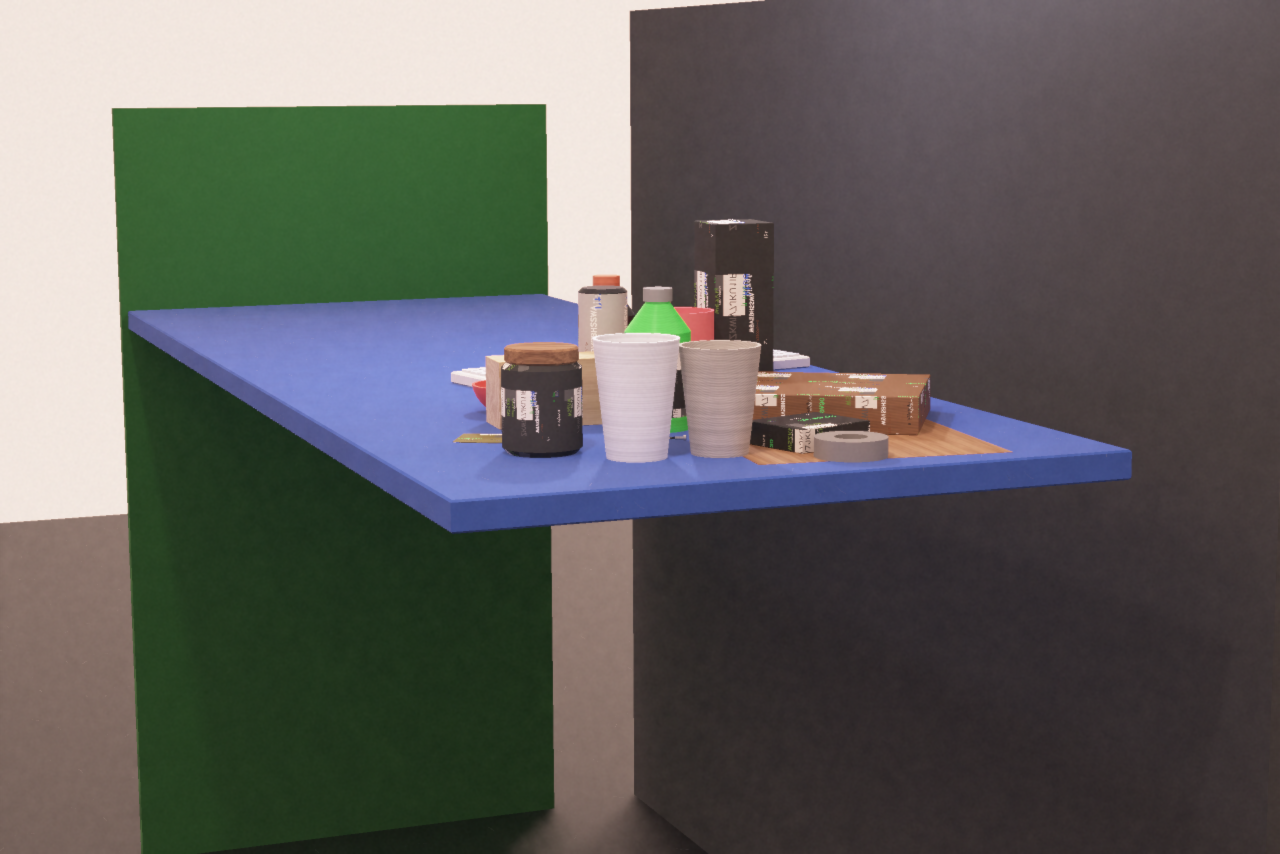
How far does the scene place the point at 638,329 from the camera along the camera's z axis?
232.2cm

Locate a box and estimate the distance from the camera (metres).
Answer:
(800, 430), 2.193 metres

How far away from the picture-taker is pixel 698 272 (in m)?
2.56

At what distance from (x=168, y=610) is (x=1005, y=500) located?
4.950ft

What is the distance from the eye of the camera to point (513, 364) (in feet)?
7.15

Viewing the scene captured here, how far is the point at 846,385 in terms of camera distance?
2388 mm

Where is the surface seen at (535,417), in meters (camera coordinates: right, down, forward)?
(-0.099, -0.009, 2.171)

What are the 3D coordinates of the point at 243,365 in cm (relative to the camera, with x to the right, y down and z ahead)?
(-50.0, -7.8, 289.6)

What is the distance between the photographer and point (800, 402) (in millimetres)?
2321

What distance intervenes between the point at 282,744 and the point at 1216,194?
6.564 ft

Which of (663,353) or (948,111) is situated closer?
(663,353)

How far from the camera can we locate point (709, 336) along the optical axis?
2.47 m

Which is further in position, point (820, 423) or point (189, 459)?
point (189, 459)

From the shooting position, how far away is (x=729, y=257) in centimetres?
250.6

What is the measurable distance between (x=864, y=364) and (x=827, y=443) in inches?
37.79

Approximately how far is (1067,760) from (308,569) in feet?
4.92

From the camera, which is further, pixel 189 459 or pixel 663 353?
pixel 189 459

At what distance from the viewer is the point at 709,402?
2163 millimetres
